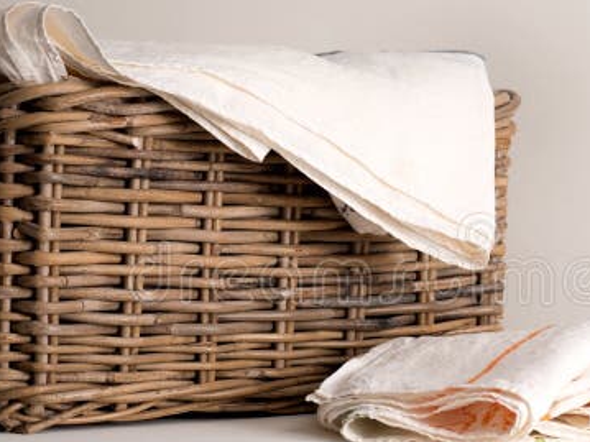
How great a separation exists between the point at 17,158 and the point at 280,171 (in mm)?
163

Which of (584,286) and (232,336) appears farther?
(584,286)

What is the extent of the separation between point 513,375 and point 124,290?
24 cm

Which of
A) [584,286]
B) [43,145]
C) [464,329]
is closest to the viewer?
[43,145]

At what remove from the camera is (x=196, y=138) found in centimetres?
78

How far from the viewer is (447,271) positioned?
915 mm

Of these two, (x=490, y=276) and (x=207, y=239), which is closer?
(x=207, y=239)

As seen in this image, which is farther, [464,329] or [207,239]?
[464,329]

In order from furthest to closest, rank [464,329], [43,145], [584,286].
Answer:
1. [584,286]
2. [464,329]
3. [43,145]

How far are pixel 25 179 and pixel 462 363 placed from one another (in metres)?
0.28

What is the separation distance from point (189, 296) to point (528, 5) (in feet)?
2.05

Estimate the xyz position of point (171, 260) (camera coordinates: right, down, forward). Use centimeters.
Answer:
(-7, 2, 78)

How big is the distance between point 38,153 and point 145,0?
0.55m

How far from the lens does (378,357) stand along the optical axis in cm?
81

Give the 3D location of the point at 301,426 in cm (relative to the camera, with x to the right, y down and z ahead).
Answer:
(0, 13, 81)

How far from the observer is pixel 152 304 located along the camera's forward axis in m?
0.78

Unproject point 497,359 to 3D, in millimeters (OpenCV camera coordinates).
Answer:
(122, 84, 760)

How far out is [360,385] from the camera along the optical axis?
0.76m

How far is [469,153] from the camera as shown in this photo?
829 millimetres

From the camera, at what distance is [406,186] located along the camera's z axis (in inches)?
31.4

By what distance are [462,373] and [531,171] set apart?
548 millimetres

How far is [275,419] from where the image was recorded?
84 cm

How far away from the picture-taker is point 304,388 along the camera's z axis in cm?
84
